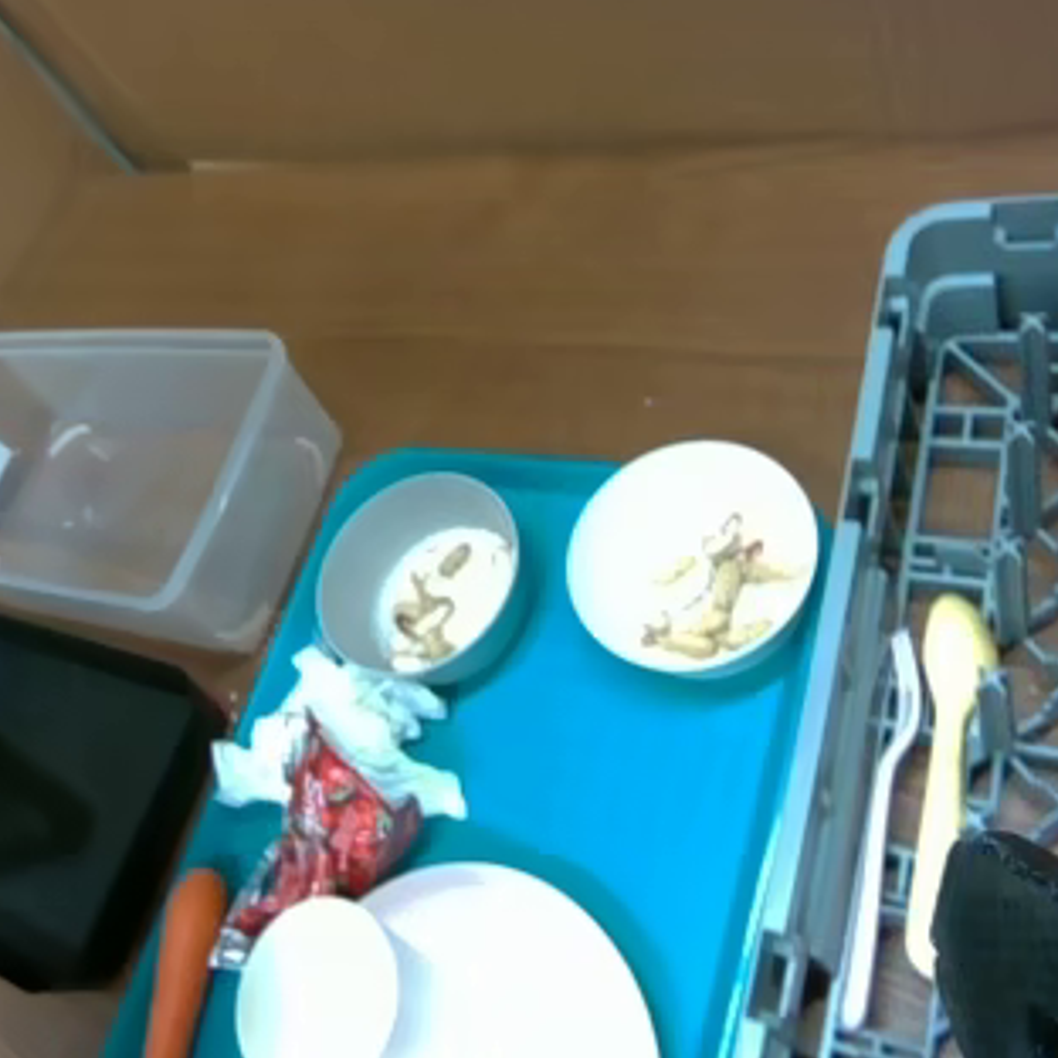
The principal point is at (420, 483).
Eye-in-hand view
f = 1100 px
What would the coordinates of the red wrapper be in the camera's reference frame (x right, y down, z forward), in millimetres? [-33, 164, 522]
Locate the carrot in 3D relative to the camera. Output x, y, z in millimetres, where the axes are x right, y down, z forward. [-115, 216, 579]
